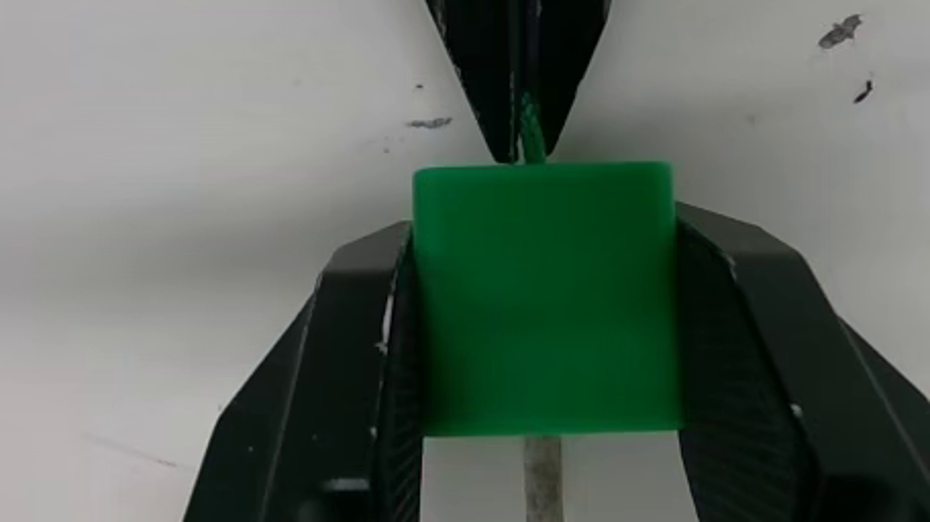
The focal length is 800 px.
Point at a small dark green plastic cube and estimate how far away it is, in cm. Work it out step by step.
Location: (543, 296)
Endpoints: (543, 163), (549, 436)
Apparent size = sqrt((549 - 543)**2 + (436 - 163)**2) = 273 px
Actual size ~ 2.8 cm
Distance = focal length * actual size / apparent size = 800 * 2.8 / 273 = 8.2 cm
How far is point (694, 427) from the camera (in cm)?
8.2
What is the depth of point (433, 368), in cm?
8.4
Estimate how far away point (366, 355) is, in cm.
6.7
